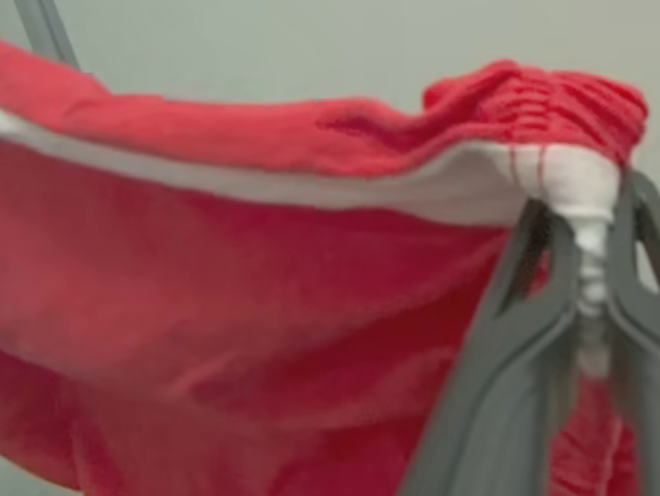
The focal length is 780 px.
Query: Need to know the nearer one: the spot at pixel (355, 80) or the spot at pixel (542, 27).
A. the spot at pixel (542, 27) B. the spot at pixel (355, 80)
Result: A
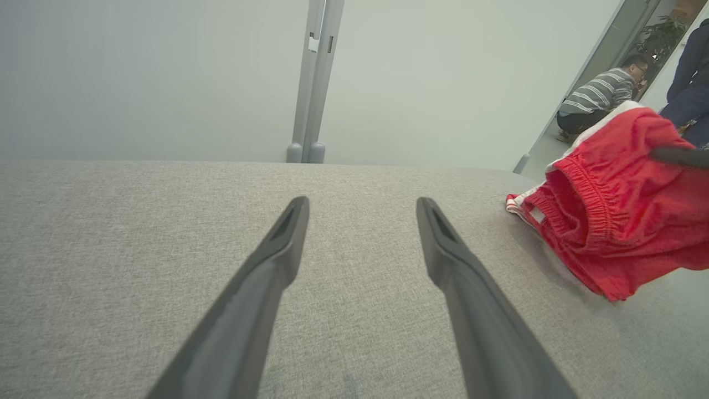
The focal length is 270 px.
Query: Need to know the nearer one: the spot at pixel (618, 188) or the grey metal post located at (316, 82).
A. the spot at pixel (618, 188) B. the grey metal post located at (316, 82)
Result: A
